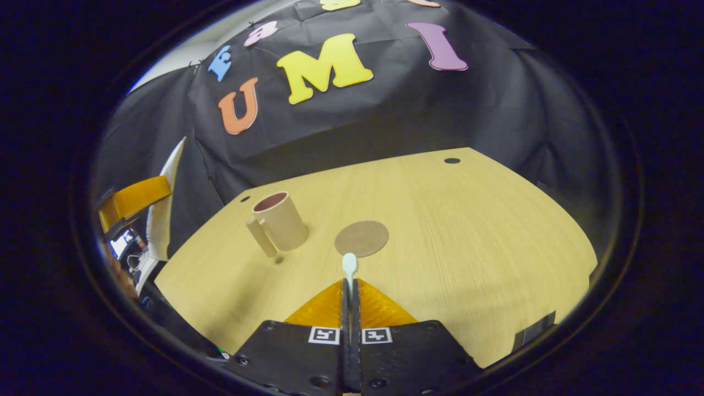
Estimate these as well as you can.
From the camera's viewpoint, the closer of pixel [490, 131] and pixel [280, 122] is pixel [490, 131].
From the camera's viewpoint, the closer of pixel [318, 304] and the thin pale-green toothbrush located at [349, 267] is pixel [318, 304].
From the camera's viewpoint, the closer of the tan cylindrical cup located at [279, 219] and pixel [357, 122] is the tan cylindrical cup located at [279, 219].
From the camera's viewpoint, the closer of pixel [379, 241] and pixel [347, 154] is pixel [379, 241].
